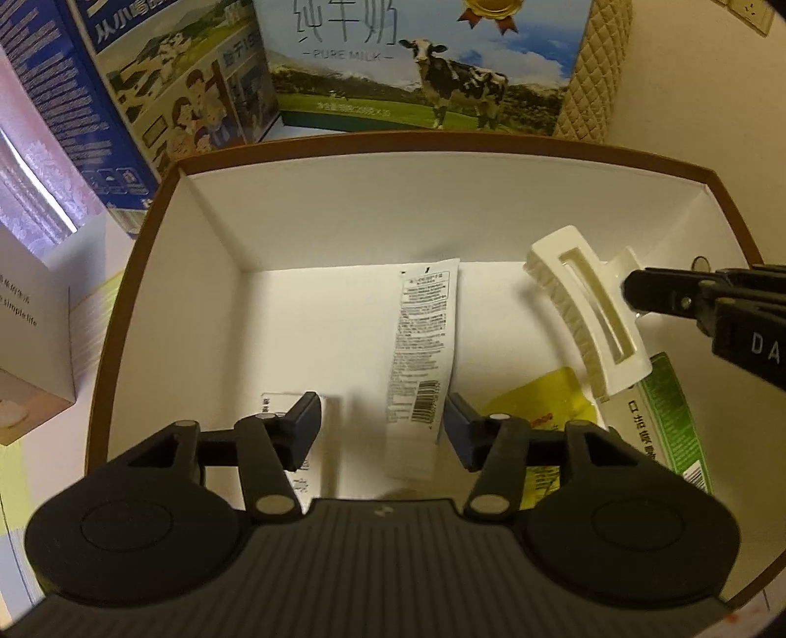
If this photo were rotated 90 degrees clockwise, would the yellow packet near (541, 408) end up nearer the bottom or top? bottom
Mirror this picture across its horizontal midline: is the yellow packet near (541, 408) now right or left of centre? right
In a list sorted by decreasing x-coordinate, would an object exactly at the image centre come after or before the dark blue milk case near (123, 98)? before
